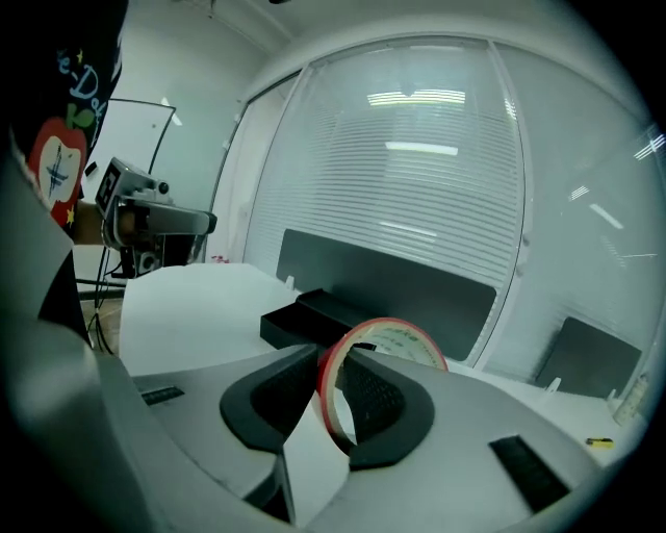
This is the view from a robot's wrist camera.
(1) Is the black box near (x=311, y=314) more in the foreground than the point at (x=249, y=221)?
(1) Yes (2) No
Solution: 1
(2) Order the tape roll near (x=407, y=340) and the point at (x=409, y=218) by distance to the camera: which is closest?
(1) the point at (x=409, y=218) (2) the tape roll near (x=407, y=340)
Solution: 2
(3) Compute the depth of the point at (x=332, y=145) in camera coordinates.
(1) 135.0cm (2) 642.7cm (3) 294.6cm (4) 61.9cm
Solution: 4
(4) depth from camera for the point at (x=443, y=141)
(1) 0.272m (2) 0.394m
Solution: 2
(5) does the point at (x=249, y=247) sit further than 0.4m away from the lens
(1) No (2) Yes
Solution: 2
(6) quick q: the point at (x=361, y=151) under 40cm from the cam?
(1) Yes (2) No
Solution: 2
